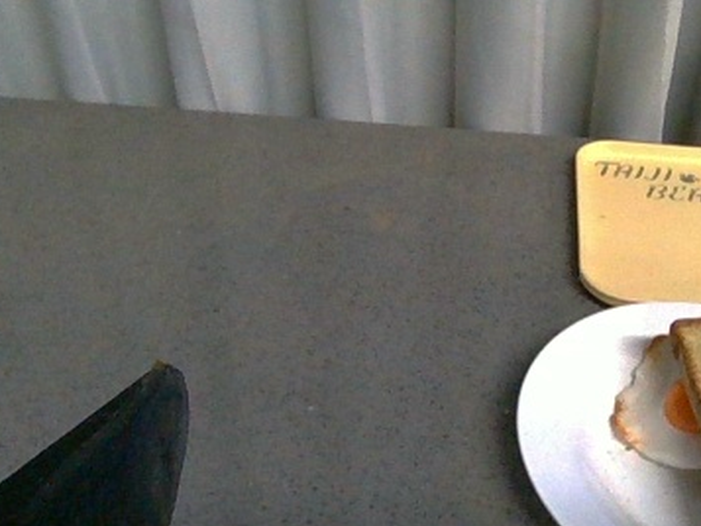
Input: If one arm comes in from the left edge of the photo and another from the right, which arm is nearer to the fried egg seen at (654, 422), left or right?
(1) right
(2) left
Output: (1)
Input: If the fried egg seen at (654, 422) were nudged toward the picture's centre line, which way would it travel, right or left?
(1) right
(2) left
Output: (2)
